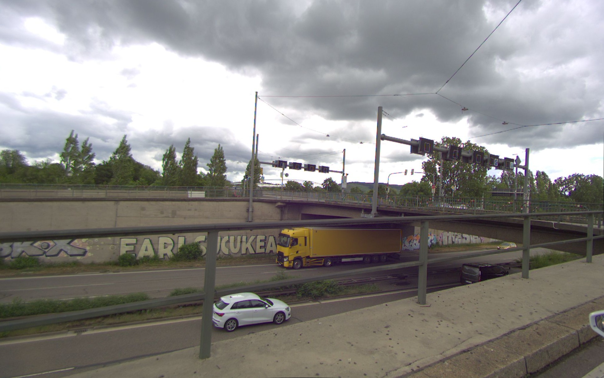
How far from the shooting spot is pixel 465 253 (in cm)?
4655

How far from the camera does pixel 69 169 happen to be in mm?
35683

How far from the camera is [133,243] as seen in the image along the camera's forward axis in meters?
29.6

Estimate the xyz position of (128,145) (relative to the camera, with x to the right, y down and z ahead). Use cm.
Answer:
(-2221, -551, 3905)

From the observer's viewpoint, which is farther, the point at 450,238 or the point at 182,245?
the point at 450,238

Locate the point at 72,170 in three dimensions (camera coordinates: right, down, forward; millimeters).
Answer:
(-26753, -2336, 35762)

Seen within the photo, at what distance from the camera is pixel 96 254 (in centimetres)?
2810

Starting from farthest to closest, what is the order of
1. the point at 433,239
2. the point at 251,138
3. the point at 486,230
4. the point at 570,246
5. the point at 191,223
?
the point at 433,239 → the point at 251,138 → the point at 191,223 → the point at 486,230 → the point at 570,246

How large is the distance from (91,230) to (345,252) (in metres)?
25.0

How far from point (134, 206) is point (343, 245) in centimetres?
2170

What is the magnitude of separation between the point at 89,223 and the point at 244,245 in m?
14.8

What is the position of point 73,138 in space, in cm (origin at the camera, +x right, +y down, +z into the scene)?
(-2714, -600, 3635)

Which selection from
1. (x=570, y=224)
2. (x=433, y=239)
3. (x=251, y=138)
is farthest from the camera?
(x=433, y=239)

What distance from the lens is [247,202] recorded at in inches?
1390

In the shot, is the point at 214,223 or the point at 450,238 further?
the point at 450,238

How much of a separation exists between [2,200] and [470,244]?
6354 cm

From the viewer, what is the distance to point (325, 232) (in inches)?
1311

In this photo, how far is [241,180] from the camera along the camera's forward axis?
155 ft

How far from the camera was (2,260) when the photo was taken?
18.5 m

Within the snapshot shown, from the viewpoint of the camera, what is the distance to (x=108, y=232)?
93.7ft

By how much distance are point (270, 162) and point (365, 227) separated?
25.1m

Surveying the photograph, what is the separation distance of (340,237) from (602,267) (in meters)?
29.0
